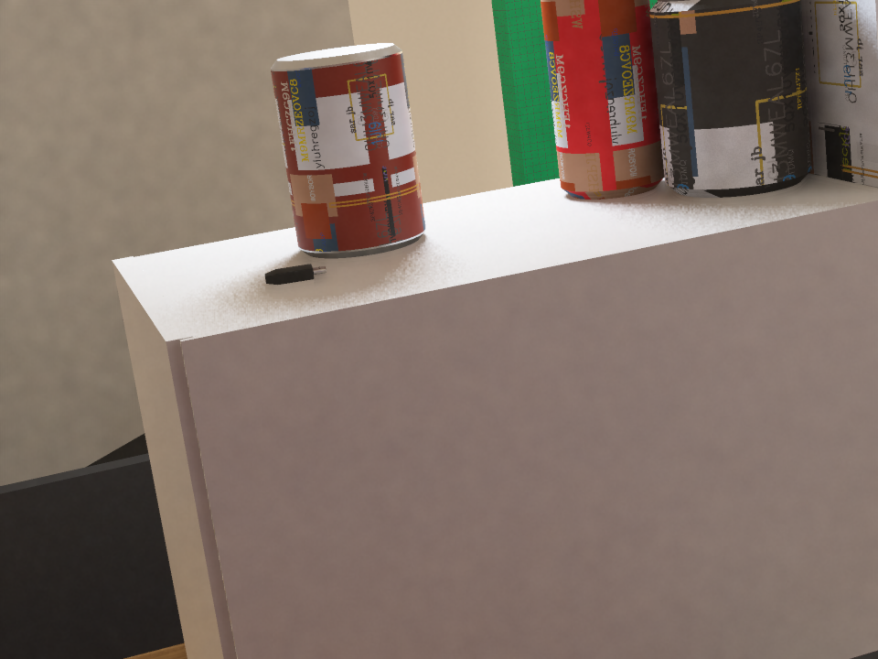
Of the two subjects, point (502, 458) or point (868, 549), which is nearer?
point (502, 458)

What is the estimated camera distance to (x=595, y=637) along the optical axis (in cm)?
78.7

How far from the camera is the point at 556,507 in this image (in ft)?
2.506

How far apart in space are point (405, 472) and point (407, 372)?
0.051m

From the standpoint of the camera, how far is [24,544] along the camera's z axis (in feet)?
3.966

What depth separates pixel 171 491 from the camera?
82.5cm

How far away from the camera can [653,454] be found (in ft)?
2.544

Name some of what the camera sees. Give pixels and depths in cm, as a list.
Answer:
- can (349,150): 79.9 cm

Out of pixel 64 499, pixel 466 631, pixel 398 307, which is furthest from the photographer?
pixel 64 499

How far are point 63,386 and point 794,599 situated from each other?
12.677 feet

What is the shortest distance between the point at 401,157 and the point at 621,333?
16.1 cm

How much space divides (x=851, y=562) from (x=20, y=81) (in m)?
3.841

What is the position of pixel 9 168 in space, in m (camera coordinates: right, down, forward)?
(-1.234, -0.461, 4.245)

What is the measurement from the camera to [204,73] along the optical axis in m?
5.091

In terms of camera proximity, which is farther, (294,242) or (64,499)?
(64,499)

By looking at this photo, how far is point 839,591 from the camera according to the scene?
83.1cm

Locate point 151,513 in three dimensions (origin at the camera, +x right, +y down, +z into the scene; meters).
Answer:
(-0.241, 0.154, 1.237)

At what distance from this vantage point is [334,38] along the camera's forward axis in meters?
5.872
